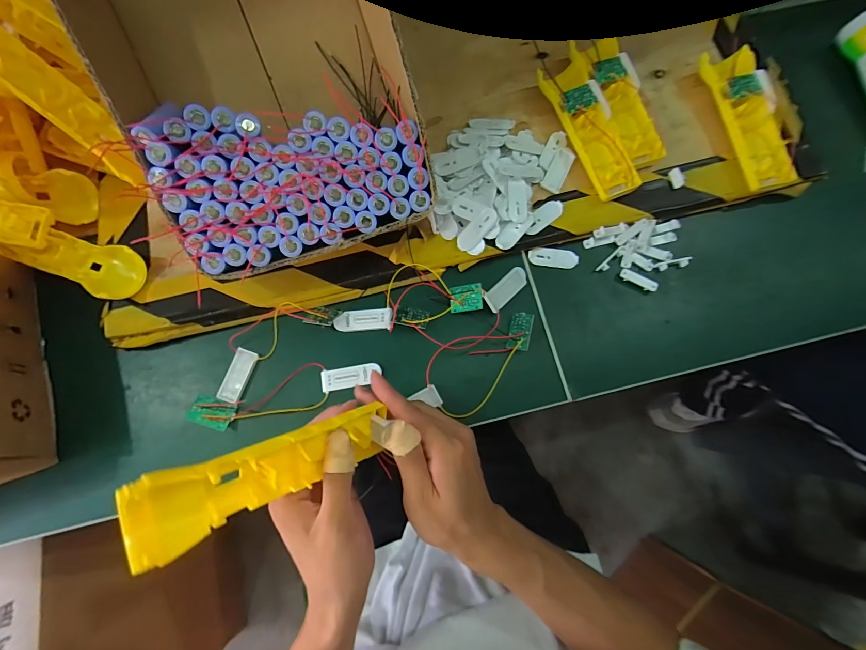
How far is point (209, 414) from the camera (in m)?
0.343
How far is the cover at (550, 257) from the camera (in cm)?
38.7
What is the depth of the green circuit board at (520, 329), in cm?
35.9
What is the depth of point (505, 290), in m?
0.367
